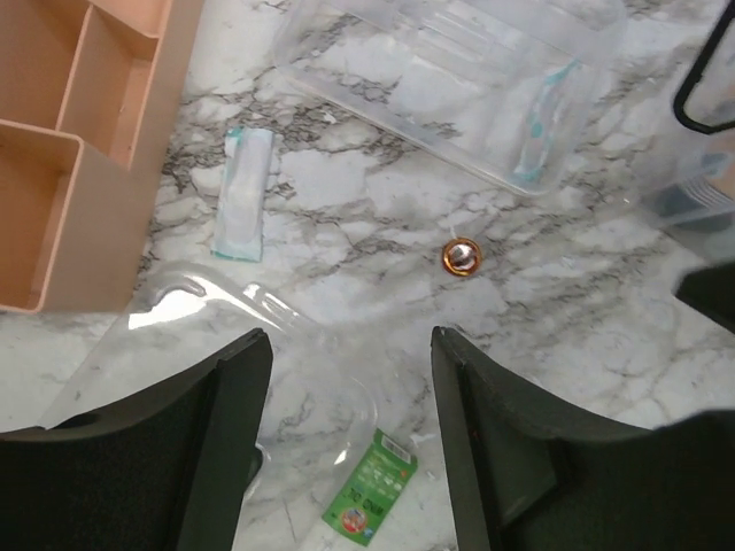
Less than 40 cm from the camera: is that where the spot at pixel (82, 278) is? Yes
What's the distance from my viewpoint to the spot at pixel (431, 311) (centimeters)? It's about 30.3 cm away.
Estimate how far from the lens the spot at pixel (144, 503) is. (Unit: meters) It's 0.066 m away.
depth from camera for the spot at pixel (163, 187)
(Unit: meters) Roughly 0.293 m from the viewpoint.
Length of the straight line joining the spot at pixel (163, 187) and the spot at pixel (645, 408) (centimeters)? Just about 36.1 cm.
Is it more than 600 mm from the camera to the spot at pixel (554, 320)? No
